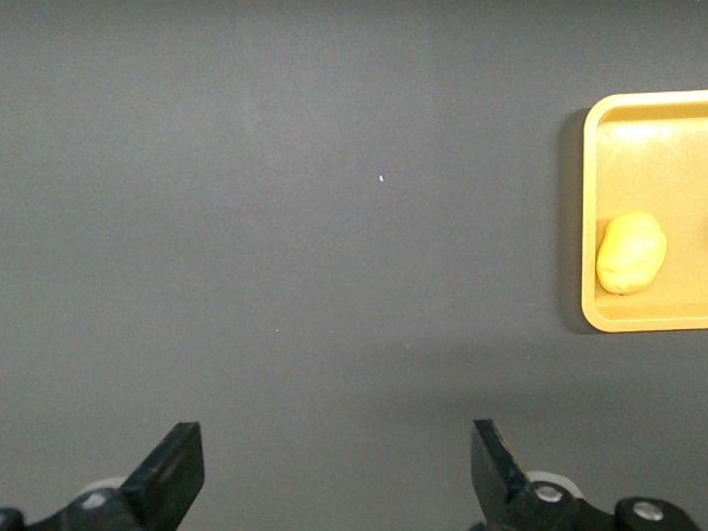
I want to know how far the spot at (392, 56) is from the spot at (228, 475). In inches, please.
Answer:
~21.7 inches
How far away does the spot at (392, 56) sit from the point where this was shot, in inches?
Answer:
It's 20.7 inches away.
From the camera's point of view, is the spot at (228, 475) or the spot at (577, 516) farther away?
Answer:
The spot at (228, 475) is the more distant one.
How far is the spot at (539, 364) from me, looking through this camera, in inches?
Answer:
Maybe 21.8 inches.
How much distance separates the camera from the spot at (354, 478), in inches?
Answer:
Around 22.8 inches.
